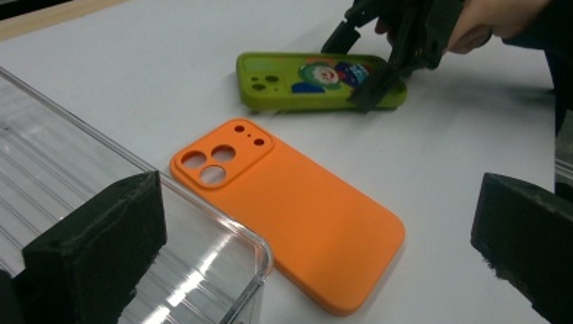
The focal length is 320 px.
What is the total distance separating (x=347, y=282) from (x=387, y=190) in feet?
0.288

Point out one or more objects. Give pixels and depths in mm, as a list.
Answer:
- orange case (295, 221): 193 mm

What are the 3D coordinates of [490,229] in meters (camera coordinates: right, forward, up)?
(0.054, 0.082, -0.018)

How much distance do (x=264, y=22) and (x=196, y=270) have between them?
0.324 meters

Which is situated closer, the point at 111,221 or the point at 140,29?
the point at 111,221

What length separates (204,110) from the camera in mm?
274

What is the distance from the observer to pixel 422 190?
237 mm

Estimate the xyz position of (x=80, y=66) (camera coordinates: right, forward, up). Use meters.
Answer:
(-0.194, 0.299, 0.090)

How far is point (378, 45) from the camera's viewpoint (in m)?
0.386

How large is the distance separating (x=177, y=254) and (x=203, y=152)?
0.071m

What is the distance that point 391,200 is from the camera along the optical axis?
228 mm

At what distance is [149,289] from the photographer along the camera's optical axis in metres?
0.168

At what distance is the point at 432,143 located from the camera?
0.274 metres

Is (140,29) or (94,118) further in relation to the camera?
(140,29)

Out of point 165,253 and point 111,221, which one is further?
point 165,253

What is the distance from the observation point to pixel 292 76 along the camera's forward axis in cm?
28.2

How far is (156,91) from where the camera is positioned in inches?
11.22

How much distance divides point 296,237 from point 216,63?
21.6 centimetres
